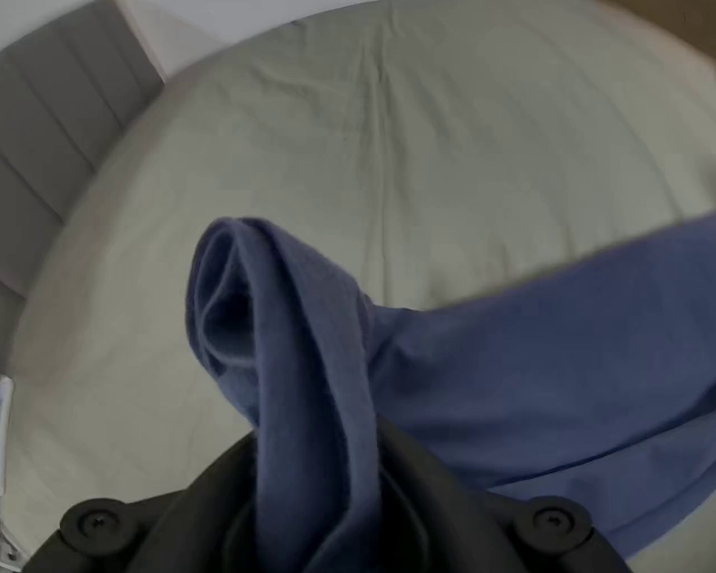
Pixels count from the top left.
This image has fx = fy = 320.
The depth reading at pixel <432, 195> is 22.5 centimeters.
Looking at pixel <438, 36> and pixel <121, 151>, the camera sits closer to pixel <438, 36>.
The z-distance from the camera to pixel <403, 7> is 53.5 centimeters.
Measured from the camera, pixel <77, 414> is 23.0 centimeters away.
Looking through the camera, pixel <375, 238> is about 22.1 centimeters away.
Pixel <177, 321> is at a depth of 24.3 centimeters.
